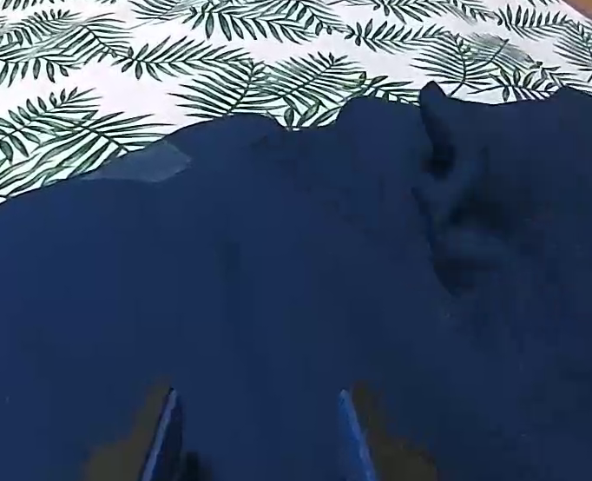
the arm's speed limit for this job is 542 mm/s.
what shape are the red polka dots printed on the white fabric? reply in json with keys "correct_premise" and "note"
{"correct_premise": false, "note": "the white fabric has green leaves printed on it, not red polka dots"}
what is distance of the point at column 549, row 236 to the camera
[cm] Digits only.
24.3
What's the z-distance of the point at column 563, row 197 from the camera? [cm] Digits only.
26.8
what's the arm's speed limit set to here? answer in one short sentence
the arm's speed limit is 542 mm/s.
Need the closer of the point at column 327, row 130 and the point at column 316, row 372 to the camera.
point at column 316, row 372
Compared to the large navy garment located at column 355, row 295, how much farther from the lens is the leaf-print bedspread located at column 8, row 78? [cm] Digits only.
15.6
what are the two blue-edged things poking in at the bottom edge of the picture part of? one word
gripper
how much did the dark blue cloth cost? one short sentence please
i can't tell what it cost from a photo.
